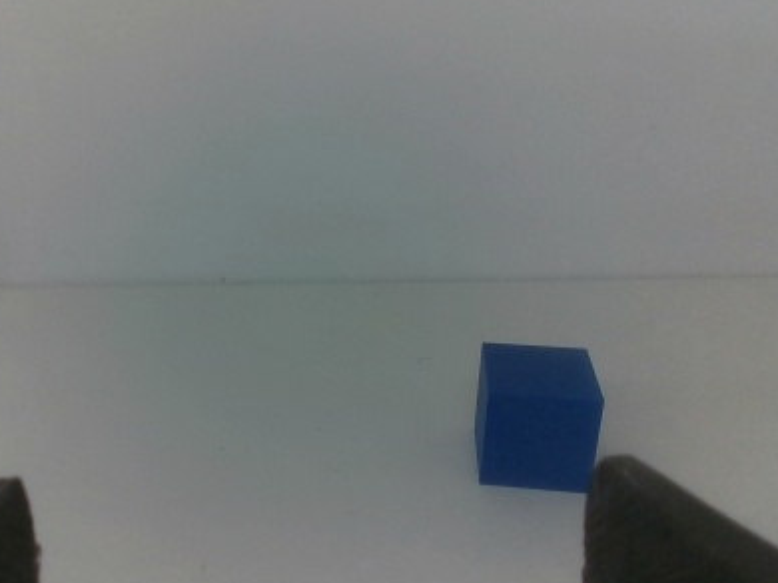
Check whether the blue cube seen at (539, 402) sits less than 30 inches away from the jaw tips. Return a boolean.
True
